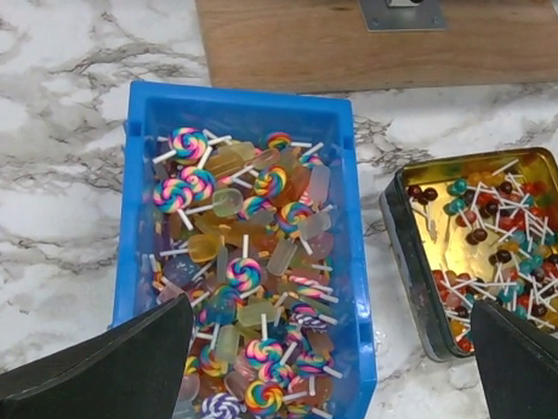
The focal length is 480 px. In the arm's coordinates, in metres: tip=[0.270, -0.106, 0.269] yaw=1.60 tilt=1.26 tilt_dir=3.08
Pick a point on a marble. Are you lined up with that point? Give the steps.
Marble: at (61, 28)
Spot straight below the gripper: (267, 380)
Error right in the picture ≈ -0.204 m
Error up in the picture ≈ 0.310 m
Picture right, in the arm's axes = (cos(yaw), sin(yaw)) = (cos(1.60), sin(1.60)) = (-0.029, 1.000)
Picture up, in the arm's axes = (-sin(yaw), cos(yaw)) = (-1.000, -0.029)
Move = error right × picture right + error up × picture up = -0.204 × (-0.029, 1.000) + 0.310 × (-1.000, -0.029) = (-0.304, -0.213) m
Target = tip + move = (0.270, -0.106) + (-0.304, -0.213) = (-0.034, -0.319) m
Length of the move = √((-0.304)² + (-0.213)²) = 0.371 m
Lined up (within 0.02 m)? 0.371 ≥ 0.02, so no
